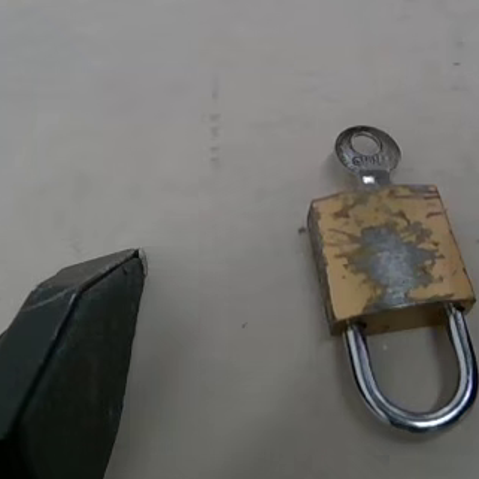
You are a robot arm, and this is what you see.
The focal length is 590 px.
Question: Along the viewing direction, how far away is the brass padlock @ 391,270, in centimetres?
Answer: 9

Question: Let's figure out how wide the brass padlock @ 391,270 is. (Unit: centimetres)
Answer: 2

